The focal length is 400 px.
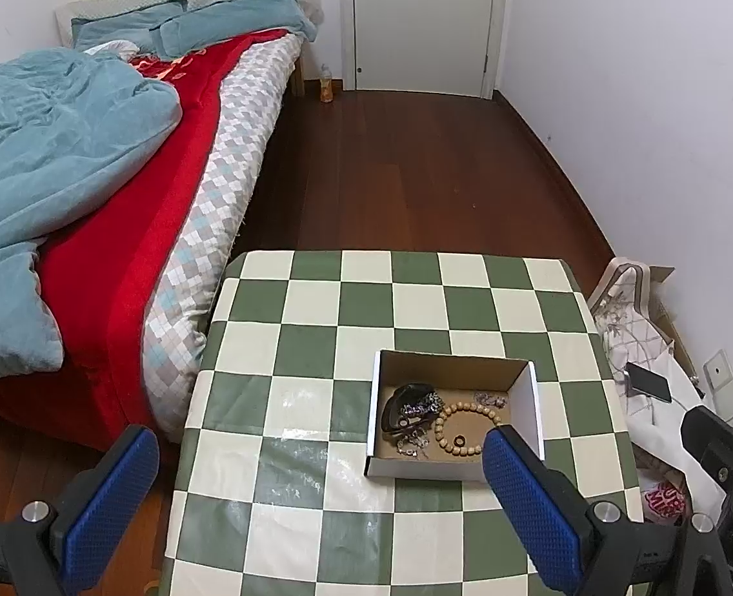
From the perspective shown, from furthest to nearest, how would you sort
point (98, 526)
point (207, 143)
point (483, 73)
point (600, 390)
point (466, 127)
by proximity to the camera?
1. point (483, 73)
2. point (466, 127)
3. point (207, 143)
4. point (600, 390)
5. point (98, 526)

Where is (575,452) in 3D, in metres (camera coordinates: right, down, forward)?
(0.267, 0.188, 0.420)

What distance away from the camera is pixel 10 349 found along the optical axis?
0.362m

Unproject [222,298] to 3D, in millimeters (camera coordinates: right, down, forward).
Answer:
(-210, 0, 551)

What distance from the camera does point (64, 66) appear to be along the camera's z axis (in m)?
0.842

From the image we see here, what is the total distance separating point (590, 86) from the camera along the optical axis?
3.970ft

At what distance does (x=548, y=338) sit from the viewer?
1.742 feet

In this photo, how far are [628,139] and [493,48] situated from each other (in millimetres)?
1315

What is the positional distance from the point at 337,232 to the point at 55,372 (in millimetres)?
999

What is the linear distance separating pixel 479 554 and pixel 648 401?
653 millimetres

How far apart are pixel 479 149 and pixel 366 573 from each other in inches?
72.13

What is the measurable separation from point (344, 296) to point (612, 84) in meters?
1.312

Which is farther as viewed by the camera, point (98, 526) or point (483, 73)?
point (483, 73)

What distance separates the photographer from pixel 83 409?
513 millimetres

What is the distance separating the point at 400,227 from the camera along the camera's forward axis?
135.2 centimetres

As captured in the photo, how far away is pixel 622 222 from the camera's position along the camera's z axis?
1164 millimetres

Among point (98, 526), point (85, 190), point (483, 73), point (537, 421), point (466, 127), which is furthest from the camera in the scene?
point (483, 73)

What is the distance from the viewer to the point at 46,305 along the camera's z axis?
435 mm

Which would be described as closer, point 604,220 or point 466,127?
point 604,220

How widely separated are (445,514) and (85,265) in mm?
613

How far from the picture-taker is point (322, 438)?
0.426 m

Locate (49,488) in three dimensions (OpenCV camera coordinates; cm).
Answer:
(-79.4, 48.9, 67.8)

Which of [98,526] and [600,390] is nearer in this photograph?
[98,526]
